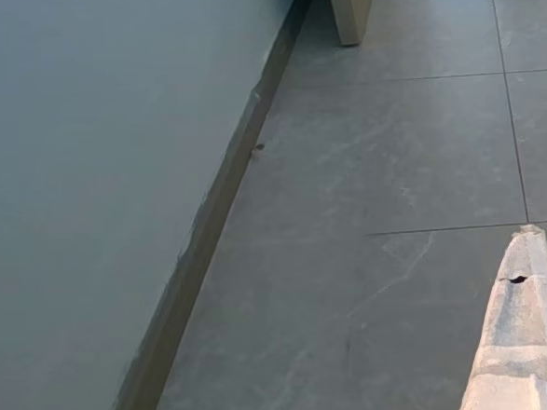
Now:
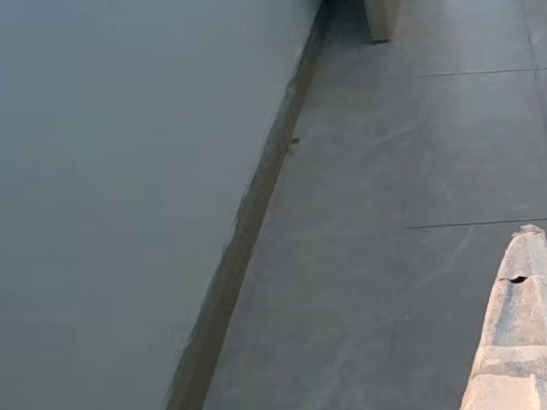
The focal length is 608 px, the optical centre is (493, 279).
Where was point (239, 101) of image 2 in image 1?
[197, 108]
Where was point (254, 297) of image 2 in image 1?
[210, 307]
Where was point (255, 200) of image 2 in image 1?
[214, 208]
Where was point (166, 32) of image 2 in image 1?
[111, 40]
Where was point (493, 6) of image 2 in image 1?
[465, 9]
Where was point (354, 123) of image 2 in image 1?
[320, 128]
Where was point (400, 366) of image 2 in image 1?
[353, 376]
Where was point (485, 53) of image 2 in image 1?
[454, 57]
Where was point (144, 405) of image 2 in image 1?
out of view
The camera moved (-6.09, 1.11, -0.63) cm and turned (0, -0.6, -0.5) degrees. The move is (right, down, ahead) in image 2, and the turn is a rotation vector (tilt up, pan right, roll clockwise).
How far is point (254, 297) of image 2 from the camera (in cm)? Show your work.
In image 1: (210, 307)
Lens distortion: small
Without the rotation = (210, 307) rotated by (0, 0.6, 0.5) degrees = (217, 304)
Parallax in x = 217 - 254 = -37 px
Pixels from centre = 217 - 493 = -276 px
Depth = (focal length * move right - pixels from centre * move ahead) / parallax = (608 * (-6.09) - (-276) * (-0.63)) / (-37) = (-3702.72 - 173.88) / (-37) = -3876.6 / (-37) = 104.8 cm
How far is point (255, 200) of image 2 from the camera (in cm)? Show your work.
In image 1: (214, 208)
Lens distortion: small
Without the rotation = (214, 208) rotated by (0, 0.6, 0.5) degrees = (222, 206)
Parallax in x = 222 - 255 = -33 px
Pixels from centre = 222 - 493 = -271 px
Depth = (focal length * move right - pixels from centre * move ahead) / parallax = (608 * (-6.09) - (-271) * (-0.63)) / (-33) = (-3702.72 - 170.73) / (-33) = -3873.45 / (-33) = 117.4 cm
